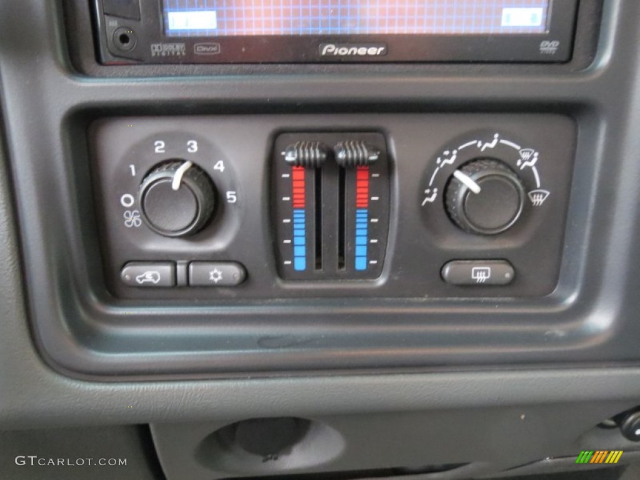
- Work out how long the rear defroster button at pixel (x=478, y=272) is. (Unit: cm) Digits only.
= 2.8
- How long is the climate control panel at pixel (x=331, y=205), in cm? Digits only.
= 17.7
- Jaw opening for the temperature slider control at pixel (x=330, y=205), in cm? Digits only.
= 4.3
- What's your best estimate of how long the slider lever at pixel (x=305, y=154) is, in cm? Digits only.
= 1.6
